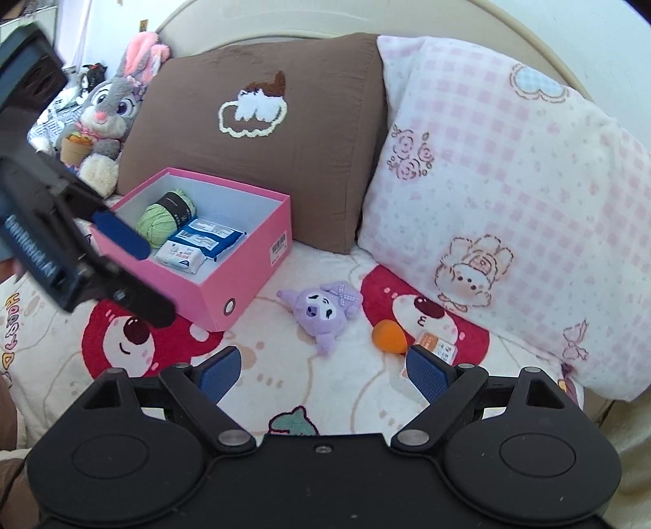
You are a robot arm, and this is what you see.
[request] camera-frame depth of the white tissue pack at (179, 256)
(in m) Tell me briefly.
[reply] 0.463 metres or so.
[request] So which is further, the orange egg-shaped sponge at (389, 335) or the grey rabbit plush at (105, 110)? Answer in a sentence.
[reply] The grey rabbit plush lies farther out.
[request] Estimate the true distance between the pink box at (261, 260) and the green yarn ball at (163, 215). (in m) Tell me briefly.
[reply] Straight line: 0.218 metres.
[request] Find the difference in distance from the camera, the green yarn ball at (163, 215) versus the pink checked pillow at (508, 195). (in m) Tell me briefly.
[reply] Estimated 0.150 metres.
